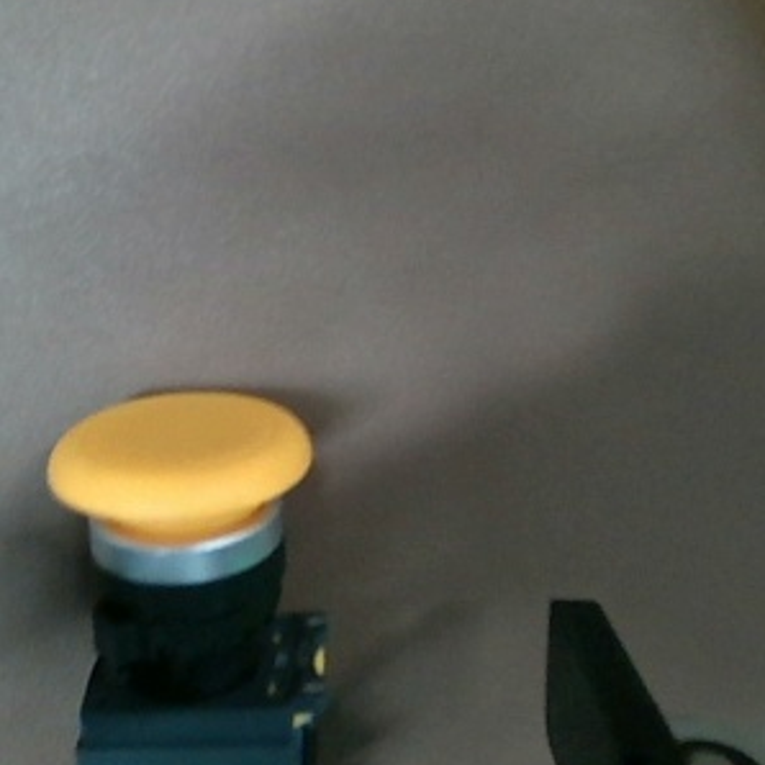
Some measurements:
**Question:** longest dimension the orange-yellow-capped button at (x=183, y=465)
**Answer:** 4.0 centimeters

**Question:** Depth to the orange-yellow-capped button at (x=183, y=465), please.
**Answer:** 14.9 centimeters

